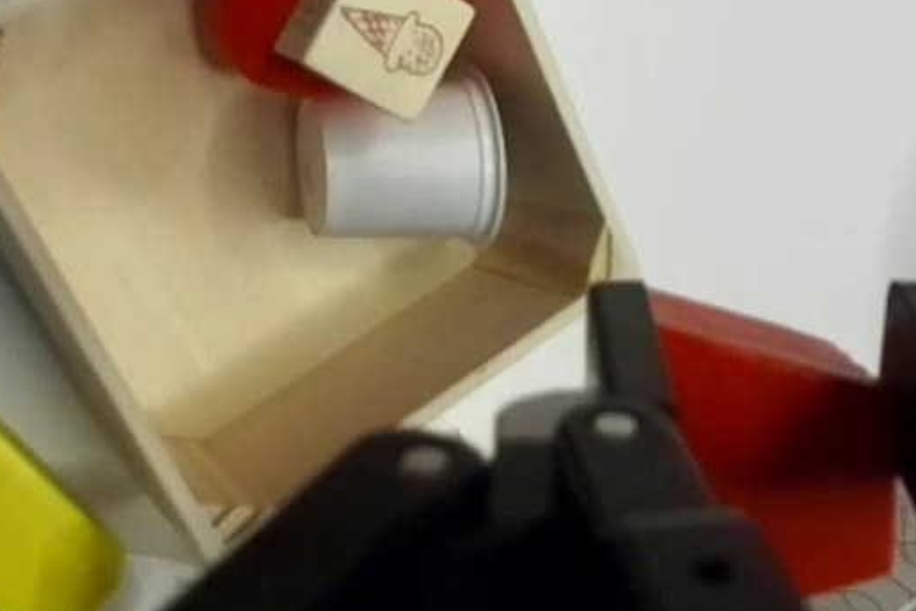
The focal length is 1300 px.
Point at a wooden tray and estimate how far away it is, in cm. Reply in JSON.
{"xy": [260, 338], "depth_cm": 35.7}
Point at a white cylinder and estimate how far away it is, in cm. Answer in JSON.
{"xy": [402, 178], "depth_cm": 33.0}
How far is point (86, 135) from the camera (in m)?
0.325
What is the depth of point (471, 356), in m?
0.344
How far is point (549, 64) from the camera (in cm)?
33.6
